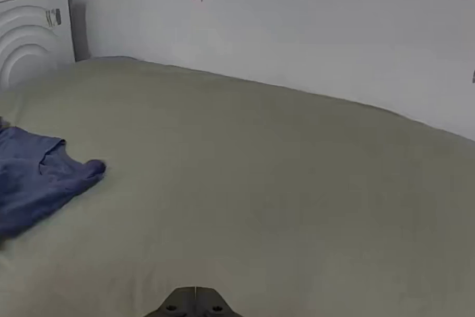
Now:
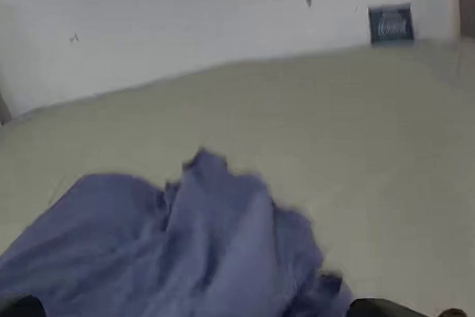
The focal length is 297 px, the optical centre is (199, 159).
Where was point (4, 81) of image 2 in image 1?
[95, 12]
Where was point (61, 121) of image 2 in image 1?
[155, 90]
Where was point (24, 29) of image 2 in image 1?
out of view
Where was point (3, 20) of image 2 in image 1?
out of view
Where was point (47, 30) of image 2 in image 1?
out of view
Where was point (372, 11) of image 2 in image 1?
out of view
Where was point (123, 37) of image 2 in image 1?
[257, 21]
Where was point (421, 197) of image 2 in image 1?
out of view
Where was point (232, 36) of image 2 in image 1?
[382, 78]
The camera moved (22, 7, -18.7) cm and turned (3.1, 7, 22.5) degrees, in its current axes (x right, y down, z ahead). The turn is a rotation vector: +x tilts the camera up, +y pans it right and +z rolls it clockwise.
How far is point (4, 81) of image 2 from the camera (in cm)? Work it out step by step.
Same point in image 1: (95, 12)
Lens distortion: too large to triangulate
Depth ≈ 139.2 cm
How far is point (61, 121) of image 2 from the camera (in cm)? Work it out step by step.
Same point in image 1: (155, 90)
Lens distortion: too large to triangulate
Depth ≈ 101.3 cm
